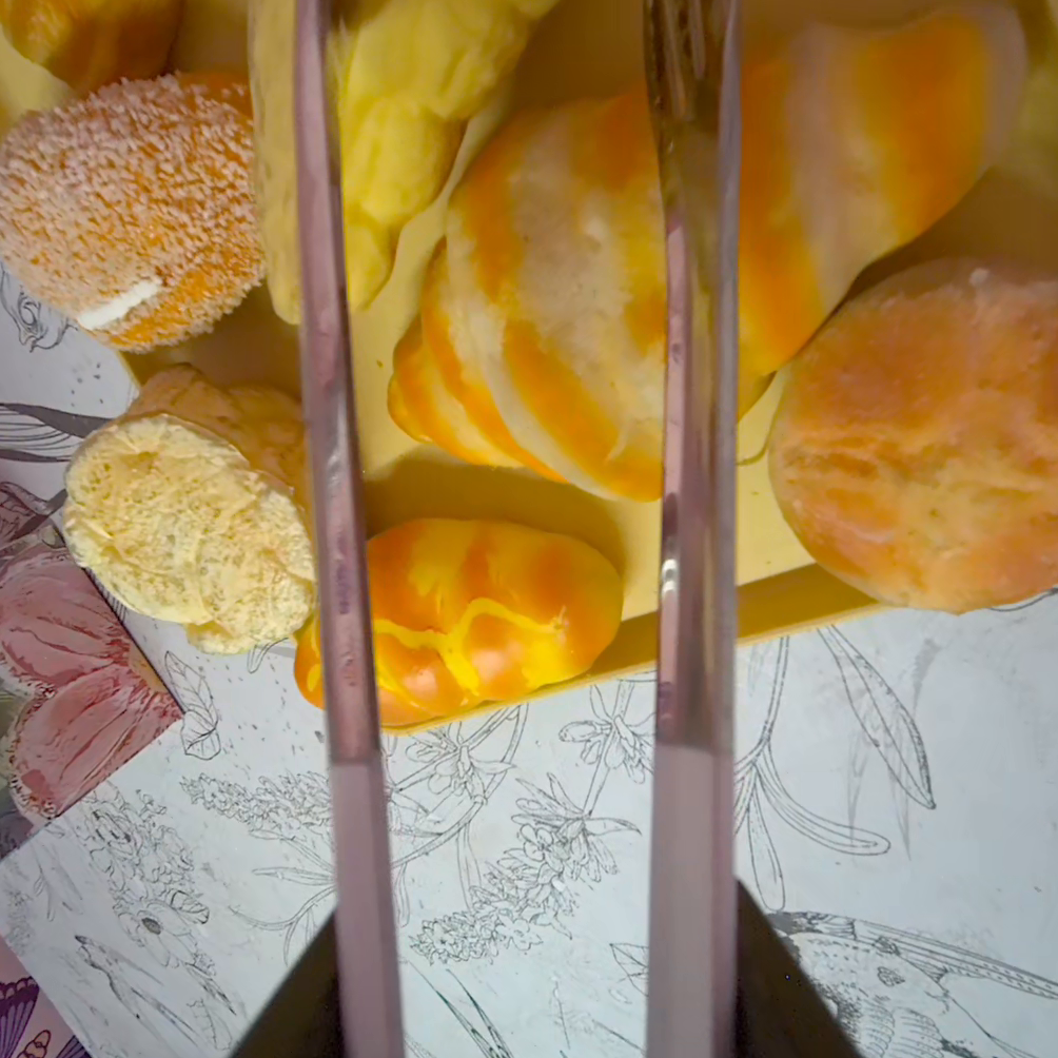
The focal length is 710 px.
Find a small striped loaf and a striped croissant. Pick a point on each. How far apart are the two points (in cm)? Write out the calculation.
Small striped loaf: pixel (483, 607), depth: about 20.0 cm
Striped croissant: pixel (570, 335), depth: about 13.9 cm
Gap across the image: about 6.1 cm
Depth gap = 20.0 - 13.9 = 6.1 cm
Total distance = sqrt(gap across the image^2 + depth gap^2) = sqrt(6.1^2 + 6.1^2) = 8.6 cm
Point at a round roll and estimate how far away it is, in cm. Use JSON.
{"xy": [965, 433], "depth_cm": 12.4}
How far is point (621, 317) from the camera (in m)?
0.136
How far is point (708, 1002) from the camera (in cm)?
6.7
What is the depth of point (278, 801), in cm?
35.7
